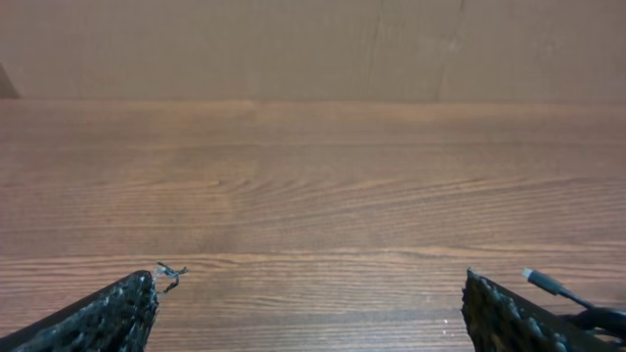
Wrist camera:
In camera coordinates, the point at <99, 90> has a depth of 60.7 cm.
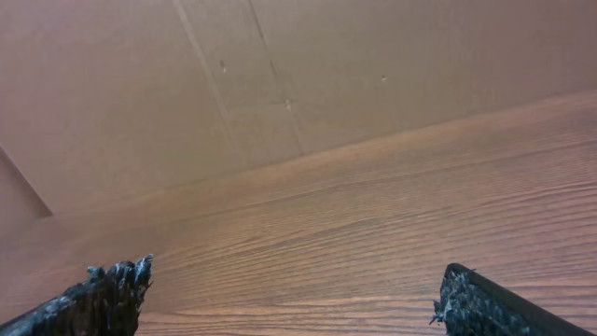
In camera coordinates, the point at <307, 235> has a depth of 41.3 cm.
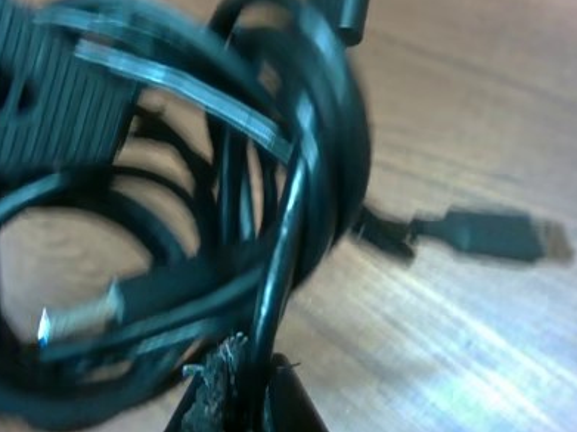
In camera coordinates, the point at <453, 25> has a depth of 49.3 cm.
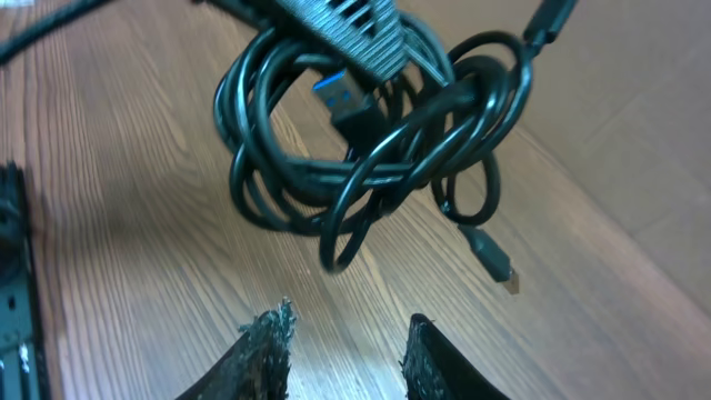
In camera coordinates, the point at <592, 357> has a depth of 44.0 cm.
